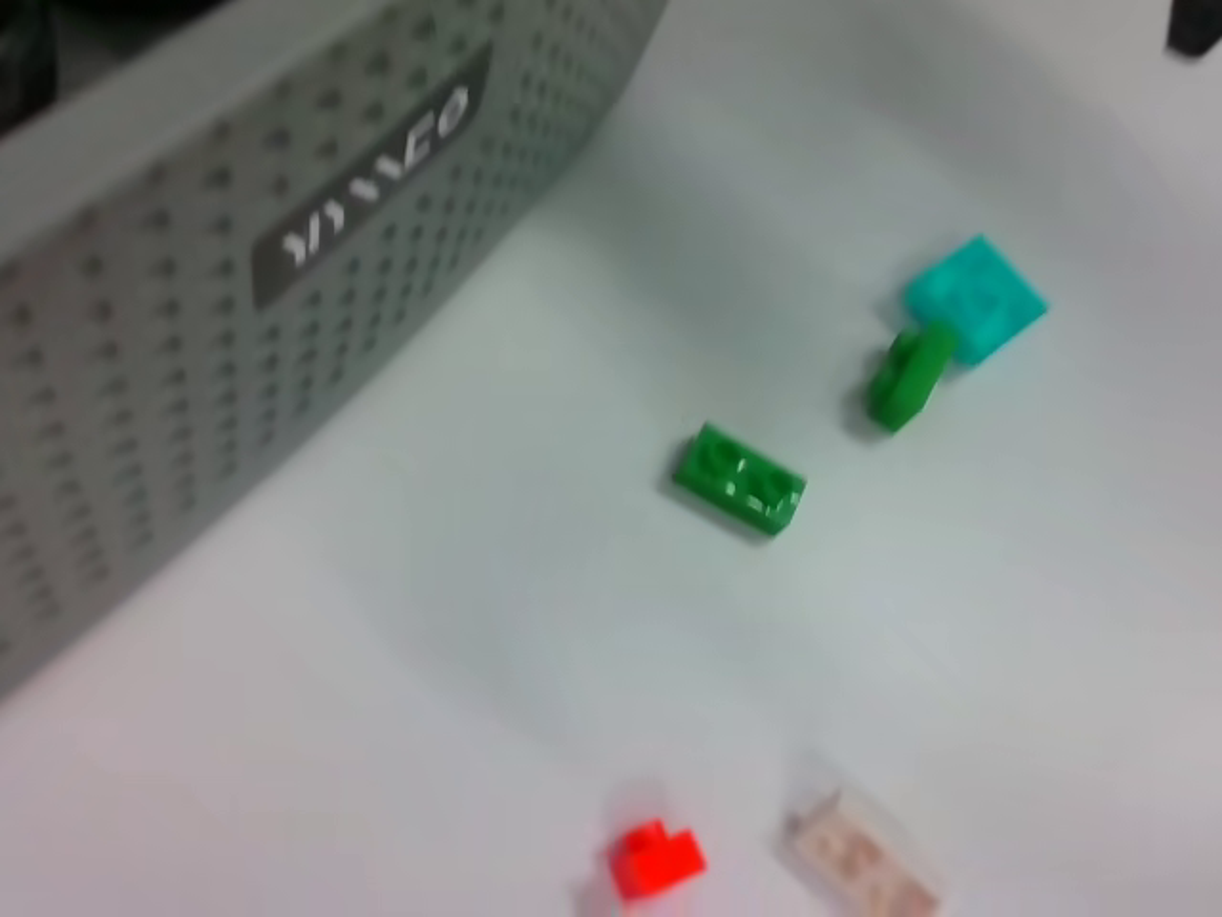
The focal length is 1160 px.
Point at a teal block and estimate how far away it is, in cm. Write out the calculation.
Pixel: (974, 291)
Opposite edges: (938, 265), (1008, 339)
Apparent size = sqrt((1008 - 938)^2 + (339 - 265)^2) = 102 px
True size ≈ 2.9 cm
Depth = focal length * true size / apparent size = 1160 * 2.9 / 102 = 33.0 cm
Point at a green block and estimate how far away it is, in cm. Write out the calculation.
Pixel: (722, 472)
Opposite edges: (688, 451), (793, 511)
Apparent size = sqrt((793 - 688)^2 + (511 - 451)^2) = 121 px
True size ≈ 3.0 cm
Depth = focal length * true size / apparent size = 1160 * 3.0 / 121 = 28.8 cm
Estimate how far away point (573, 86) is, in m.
0.263
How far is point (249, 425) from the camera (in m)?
0.219
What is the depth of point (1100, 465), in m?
0.344
